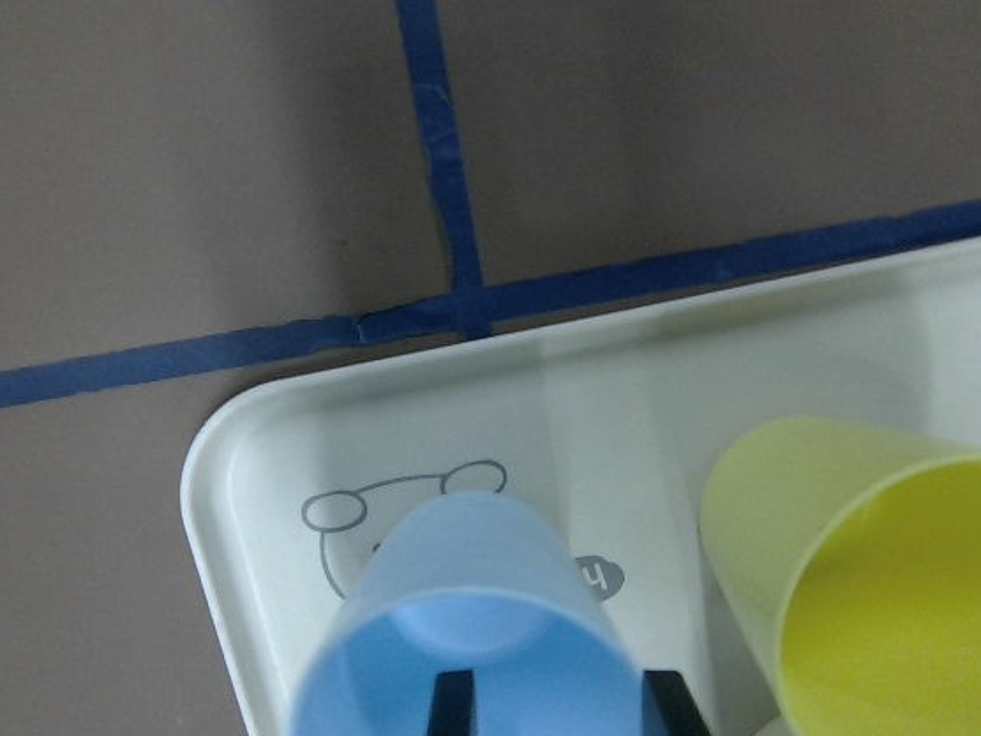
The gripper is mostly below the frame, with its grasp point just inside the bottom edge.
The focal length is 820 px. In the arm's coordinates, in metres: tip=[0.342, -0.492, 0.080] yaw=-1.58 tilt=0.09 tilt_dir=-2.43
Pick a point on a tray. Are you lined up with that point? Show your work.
Tray: at (226, 530)
Going straight down, the gripper lands at: (523, 572)
Offset right in the image ≈ -0.084 m
Offset up in the image ≈ 0.017 m
Image right, in the arm's axes = (cos(yaw), sin(yaw)) = (cos(-1.58), sin(-1.58)) = (-0.009, -1.000)
Image up, in the arm's axes = (-sin(yaw), cos(yaw)) = (1.000, -0.009)
Move = offset right * image right + offset up * image up = -0.084 * (-0.009, -1.000) + 0.017 * (1.000, -0.009) = (0.018, 0.084) m
Target = tip + move = (0.342, -0.492) + (0.018, 0.084) = (0.360, -0.408) m
Length of the move = sqrt(0.018^2 + 0.084^2) = 0.086 m
Lined up (within 0.02 m)? 0.086 >= 0.02, so no
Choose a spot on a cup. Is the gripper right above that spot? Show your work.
Cup: at (473, 609)
Going straight down, the gripper lands at: (523, 572)
Offset right in the image ≈ -0.015 m
Offset up in the image ≈ -0.008 m
Image right, in the arm's axes = (cos(yaw), sin(yaw)) = (cos(-1.58), sin(-1.58)) = (-0.009, -1.000)
Image up, in the arm's axes = (-sin(yaw), cos(yaw)) = (1.000, -0.009)
Move = offset right * image right + offset up * image up = -0.015 * (-0.009, -1.000) + (-0.008) * (1.000, -0.009) = (-0.008, 0.015) m
Target = tip + move = (0.342, -0.492) + (-0.008, 0.015) = (0.334, -0.477) m
Length of the move = sqrt((-0.008)^2 + 0.015^2) = 0.017 m
Lined up (within 0.02 m)? 0.017 < 0.02, so yes
